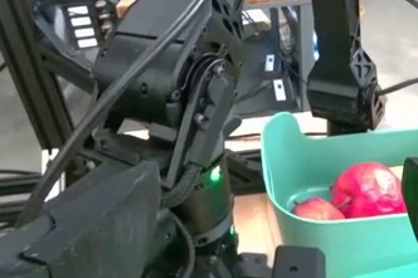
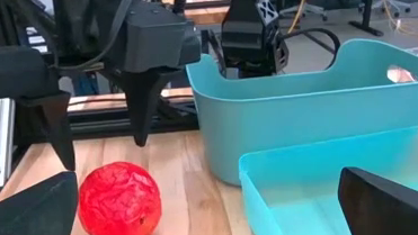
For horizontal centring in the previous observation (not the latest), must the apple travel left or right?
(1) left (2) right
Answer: 1
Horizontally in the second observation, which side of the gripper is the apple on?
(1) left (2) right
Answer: 1
